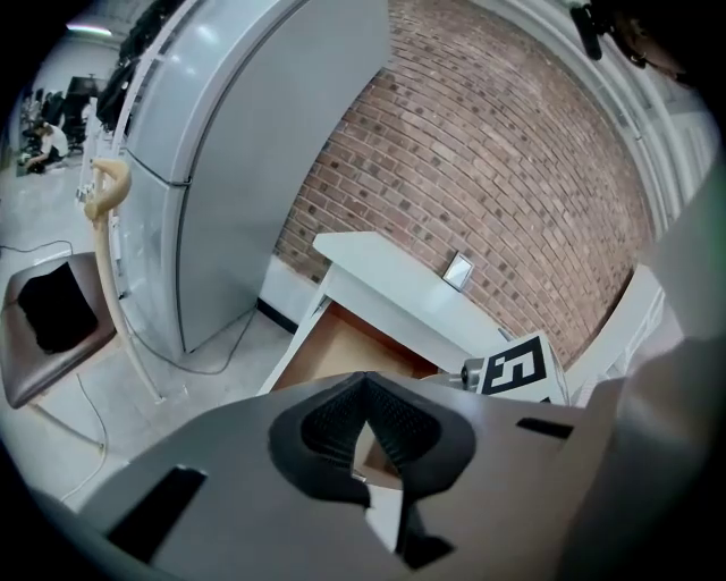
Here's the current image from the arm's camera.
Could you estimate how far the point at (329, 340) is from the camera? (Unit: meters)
Roughly 0.393 meters from the viewpoint.
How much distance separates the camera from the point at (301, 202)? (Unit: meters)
Somewhere near 0.757 meters.
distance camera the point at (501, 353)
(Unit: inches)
Around 5.1 inches.
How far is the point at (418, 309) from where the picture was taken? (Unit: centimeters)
Estimated at 20.1 centimeters.
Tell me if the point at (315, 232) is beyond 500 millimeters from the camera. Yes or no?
Yes
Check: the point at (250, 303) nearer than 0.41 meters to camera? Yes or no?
No
